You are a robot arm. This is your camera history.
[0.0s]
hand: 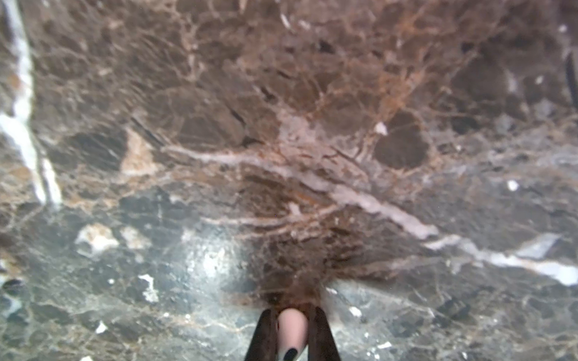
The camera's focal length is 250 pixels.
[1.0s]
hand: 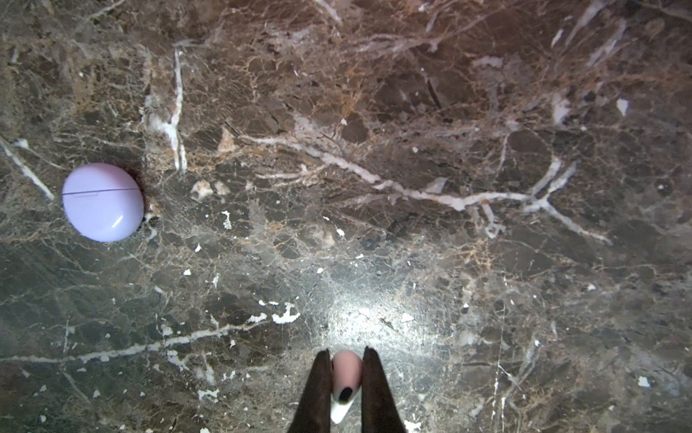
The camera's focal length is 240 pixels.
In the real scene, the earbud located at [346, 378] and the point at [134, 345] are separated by 8 inches, point to point.
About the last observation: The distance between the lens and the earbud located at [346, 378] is 3 inches.
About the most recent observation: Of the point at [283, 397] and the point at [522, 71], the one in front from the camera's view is the point at [522, 71].
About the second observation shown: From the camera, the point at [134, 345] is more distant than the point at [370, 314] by 1 inch.
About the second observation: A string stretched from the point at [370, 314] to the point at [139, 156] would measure 8 inches.
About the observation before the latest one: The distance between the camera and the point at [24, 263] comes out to 4 inches.
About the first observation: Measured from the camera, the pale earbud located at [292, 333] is 4 inches away.
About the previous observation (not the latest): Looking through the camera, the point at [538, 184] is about 3 inches away.
